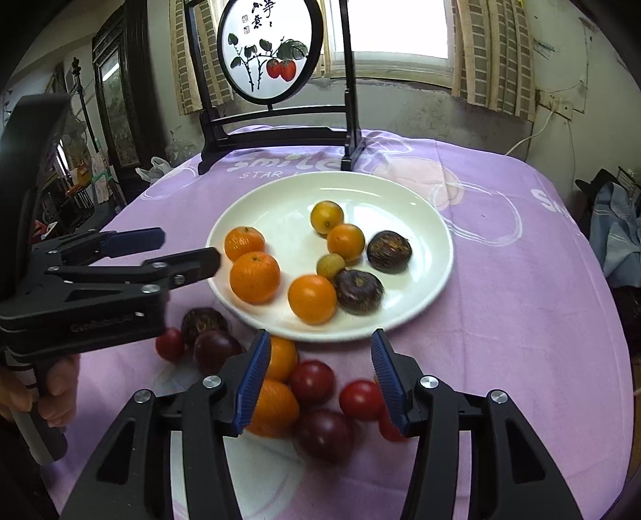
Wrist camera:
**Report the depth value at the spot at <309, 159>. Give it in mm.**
436 millimetres

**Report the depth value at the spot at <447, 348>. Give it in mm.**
177 millimetres

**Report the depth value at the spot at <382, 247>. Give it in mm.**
224 millimetres

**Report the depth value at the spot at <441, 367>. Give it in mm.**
167 millimetres

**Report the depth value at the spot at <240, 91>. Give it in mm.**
414 millimetres

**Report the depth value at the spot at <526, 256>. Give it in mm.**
223 millimetres

